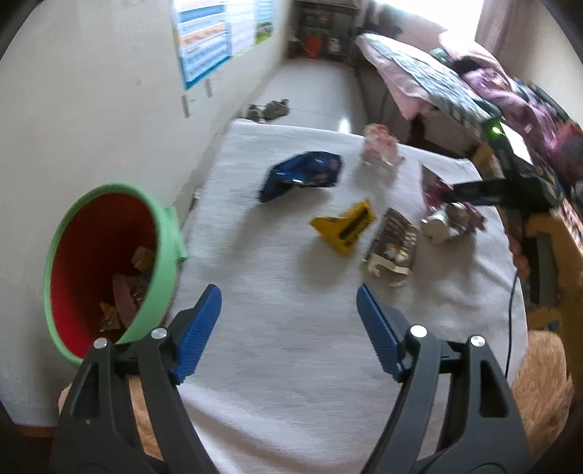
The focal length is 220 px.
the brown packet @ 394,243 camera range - 23 cm
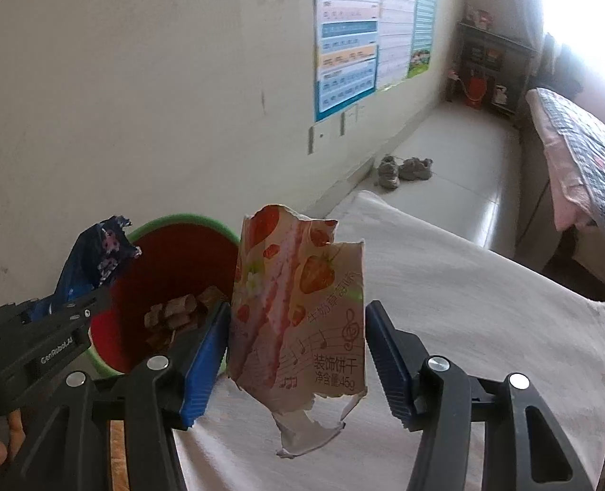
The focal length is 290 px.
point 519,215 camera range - 101 cm
